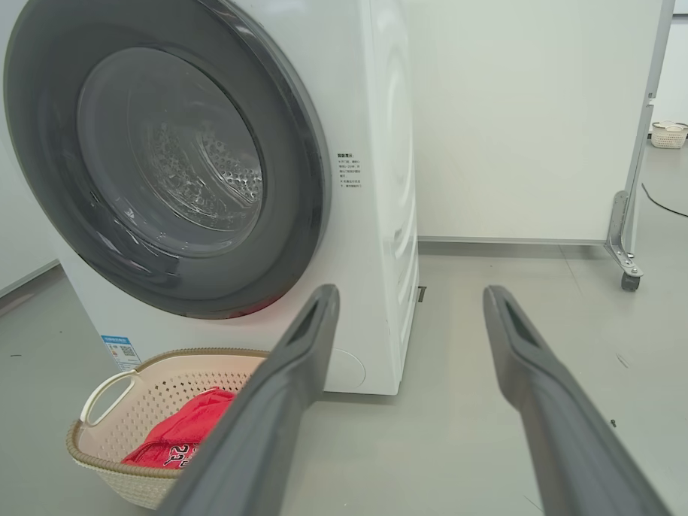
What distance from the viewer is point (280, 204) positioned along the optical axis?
48.9 centimetres

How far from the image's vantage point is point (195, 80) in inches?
18.37

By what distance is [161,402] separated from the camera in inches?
25.98

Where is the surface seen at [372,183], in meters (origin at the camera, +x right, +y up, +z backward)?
(0.037, 0.095, -0.490)

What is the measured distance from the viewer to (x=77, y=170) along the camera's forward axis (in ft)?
1.788

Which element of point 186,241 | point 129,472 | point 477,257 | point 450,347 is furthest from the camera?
point 477,257

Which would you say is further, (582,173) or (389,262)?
(582,173)

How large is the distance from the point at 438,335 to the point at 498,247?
508mm

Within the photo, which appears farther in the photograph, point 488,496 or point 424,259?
point 424,259

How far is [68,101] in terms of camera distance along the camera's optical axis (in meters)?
0.508

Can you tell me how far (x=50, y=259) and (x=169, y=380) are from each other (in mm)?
830

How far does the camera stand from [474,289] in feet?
3.187

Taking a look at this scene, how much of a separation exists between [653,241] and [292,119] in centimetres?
121.4

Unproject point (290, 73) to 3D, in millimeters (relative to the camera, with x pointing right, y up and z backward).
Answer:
(-57, 200, -431)

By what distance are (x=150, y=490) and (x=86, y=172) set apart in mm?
429

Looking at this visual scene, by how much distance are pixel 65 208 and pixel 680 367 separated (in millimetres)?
1051

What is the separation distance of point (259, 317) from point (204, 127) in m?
0.290

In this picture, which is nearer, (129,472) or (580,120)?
(129,472)

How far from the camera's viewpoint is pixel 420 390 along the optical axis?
68.3cm

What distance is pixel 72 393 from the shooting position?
0.828 metres

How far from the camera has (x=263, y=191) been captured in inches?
19.55

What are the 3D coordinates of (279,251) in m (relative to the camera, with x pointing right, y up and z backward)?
(-0.085, 0.008, -0.507)

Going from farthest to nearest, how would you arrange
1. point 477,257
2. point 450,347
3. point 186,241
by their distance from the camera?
point 477,257 > point 450,347 > point 186,241
